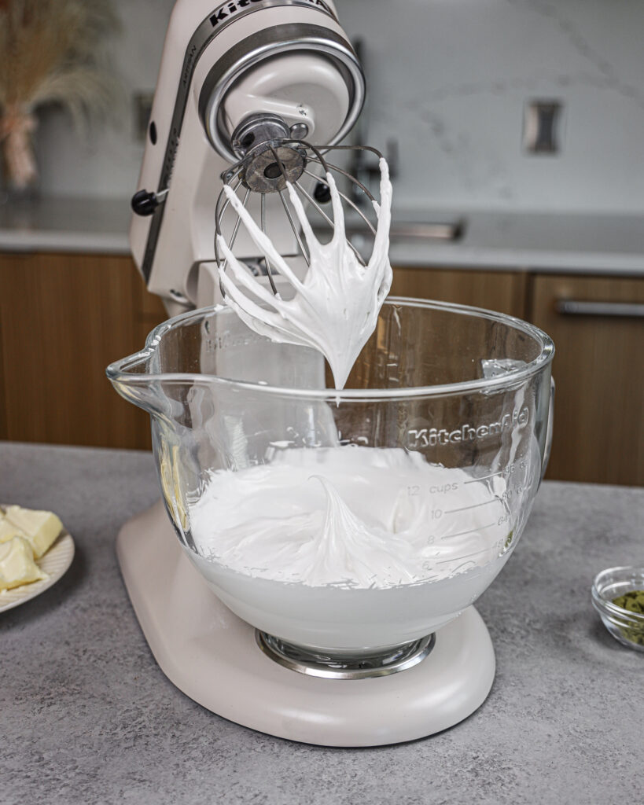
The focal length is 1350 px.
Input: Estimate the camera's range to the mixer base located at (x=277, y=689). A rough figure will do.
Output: around 75 cm
